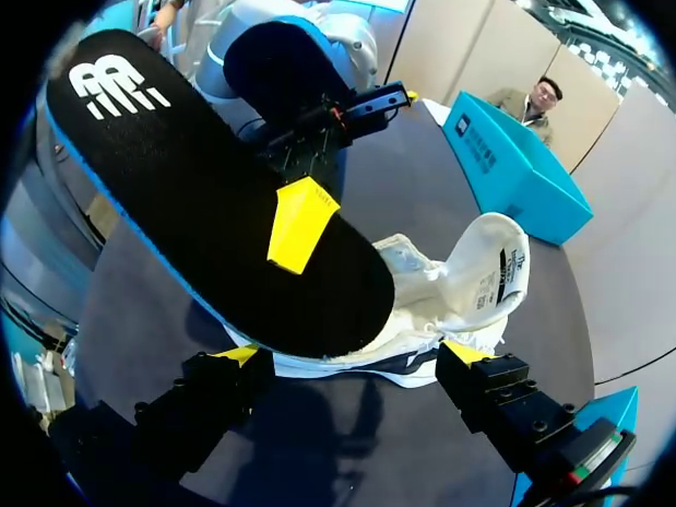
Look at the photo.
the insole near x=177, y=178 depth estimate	6.3 centimeters
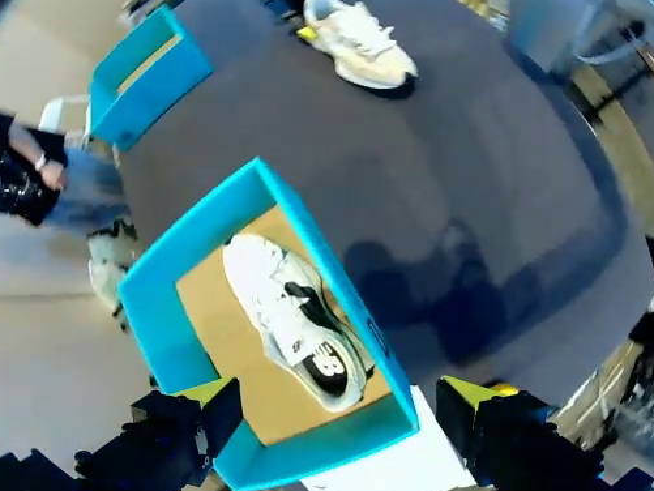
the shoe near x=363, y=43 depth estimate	37.7 centimeters
